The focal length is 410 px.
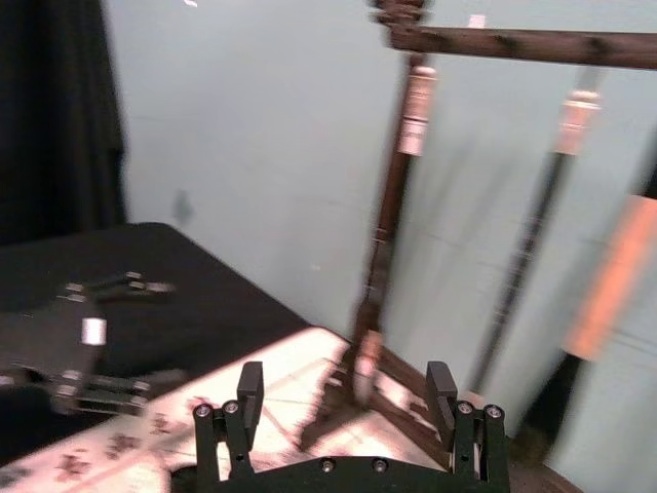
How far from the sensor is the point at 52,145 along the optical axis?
2.410 feet

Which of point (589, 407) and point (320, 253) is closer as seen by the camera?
point (589, 407)

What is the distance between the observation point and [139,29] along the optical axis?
73.5 centimetres

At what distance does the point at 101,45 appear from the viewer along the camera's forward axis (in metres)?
0.731

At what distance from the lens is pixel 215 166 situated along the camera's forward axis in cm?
79.0

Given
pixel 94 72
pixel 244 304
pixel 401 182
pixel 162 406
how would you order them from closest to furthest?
pixel 401 182 → pixel 162 406 → pixel 244 304 → pixel 94 72

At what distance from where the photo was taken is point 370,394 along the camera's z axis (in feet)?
1.332

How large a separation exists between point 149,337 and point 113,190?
0.443 metres

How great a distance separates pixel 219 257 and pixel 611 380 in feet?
2.291

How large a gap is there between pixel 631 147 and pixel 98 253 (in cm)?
74.1

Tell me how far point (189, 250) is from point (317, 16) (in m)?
0.434

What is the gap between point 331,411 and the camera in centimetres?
40.2

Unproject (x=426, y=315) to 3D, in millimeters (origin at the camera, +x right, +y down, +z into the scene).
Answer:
(113, 78, 454)

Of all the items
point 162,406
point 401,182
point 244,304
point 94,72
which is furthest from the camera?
point 94,72

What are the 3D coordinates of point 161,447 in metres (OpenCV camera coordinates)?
(-0.145, 0.178, 0.355)

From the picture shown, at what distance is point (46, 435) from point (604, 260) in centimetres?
49.4

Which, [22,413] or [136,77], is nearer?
[22,413]

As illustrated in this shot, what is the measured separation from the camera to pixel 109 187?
80.6 cm

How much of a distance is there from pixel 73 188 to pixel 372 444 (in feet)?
2.334

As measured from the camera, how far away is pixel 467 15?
36.2 centimetres

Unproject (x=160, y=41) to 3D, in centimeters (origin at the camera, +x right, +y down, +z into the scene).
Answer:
(-31.0, -38.5, 75.1)

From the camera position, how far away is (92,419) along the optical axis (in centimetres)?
37.7

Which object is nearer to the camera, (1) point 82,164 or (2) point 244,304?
(2) point 244,304
